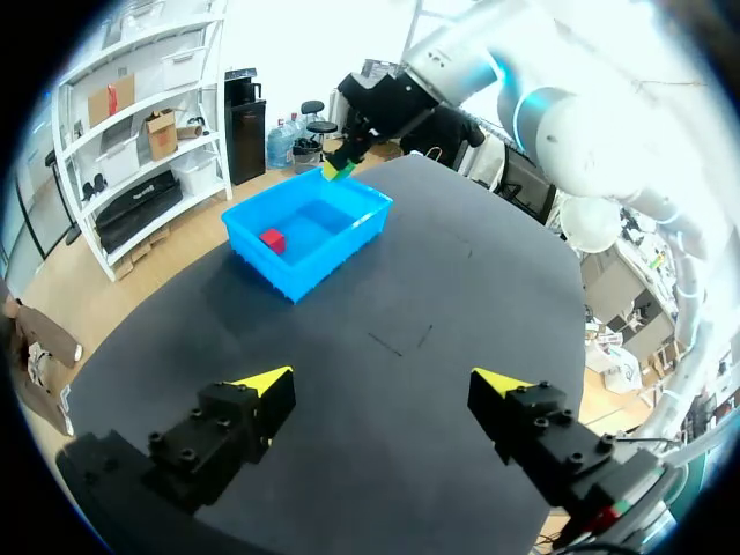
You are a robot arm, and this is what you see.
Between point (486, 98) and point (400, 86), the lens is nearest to point (400, 86).
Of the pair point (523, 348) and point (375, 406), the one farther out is point (523, 348).
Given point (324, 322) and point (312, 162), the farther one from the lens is point (312, 162).
